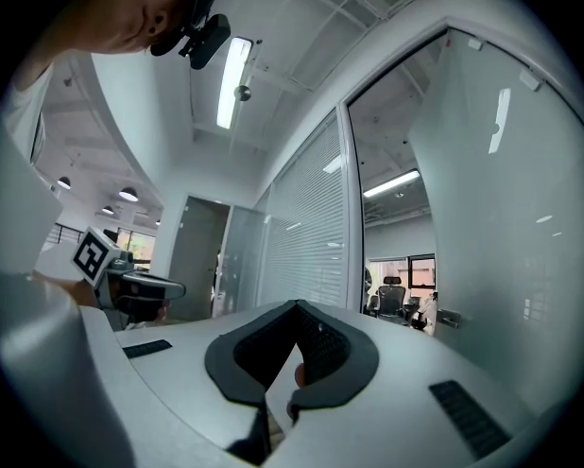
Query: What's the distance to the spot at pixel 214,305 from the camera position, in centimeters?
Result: 203 centimetres.
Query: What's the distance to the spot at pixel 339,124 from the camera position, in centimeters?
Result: 67 centimetres.
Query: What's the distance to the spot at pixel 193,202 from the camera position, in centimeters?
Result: 217 centimetres.
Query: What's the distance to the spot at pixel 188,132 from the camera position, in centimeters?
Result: 193 centimetres.
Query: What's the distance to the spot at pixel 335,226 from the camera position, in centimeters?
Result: 59 centimetres.
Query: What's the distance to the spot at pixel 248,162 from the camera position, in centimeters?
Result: 256 centimetres.
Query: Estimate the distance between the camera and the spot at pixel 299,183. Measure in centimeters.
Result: 101 centimetres.
